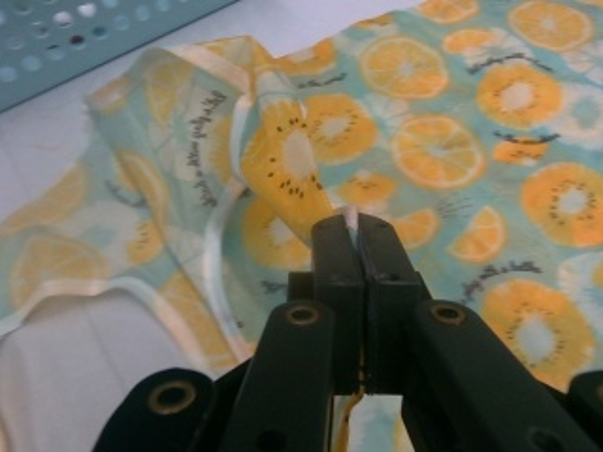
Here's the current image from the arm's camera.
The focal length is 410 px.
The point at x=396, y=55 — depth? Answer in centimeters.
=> 25.0 centimetres
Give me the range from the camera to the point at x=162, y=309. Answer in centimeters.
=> 19.0 centimetres
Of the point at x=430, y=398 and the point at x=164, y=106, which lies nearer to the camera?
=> the point at x=430, y=398
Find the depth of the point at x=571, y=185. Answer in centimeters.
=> 20.2 centimetres
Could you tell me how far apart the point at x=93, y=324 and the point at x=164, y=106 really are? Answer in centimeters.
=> 10.8 centimetres
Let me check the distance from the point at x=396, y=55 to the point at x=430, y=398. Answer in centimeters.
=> 22.9 centimetres
